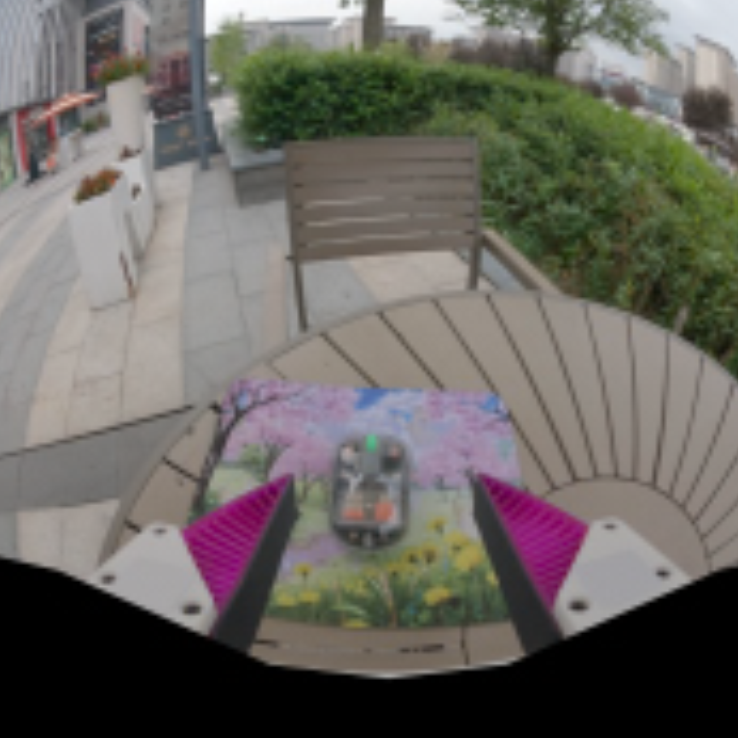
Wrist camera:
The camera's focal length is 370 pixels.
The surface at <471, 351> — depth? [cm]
approx. 40.8 cm
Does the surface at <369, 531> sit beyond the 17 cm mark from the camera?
yes
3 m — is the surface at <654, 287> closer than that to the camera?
yes
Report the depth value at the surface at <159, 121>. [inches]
approx. 137.3 in
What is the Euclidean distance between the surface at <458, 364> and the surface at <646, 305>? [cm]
approx. 172.1 cm
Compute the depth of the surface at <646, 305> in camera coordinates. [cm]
approx. 148.3 cm
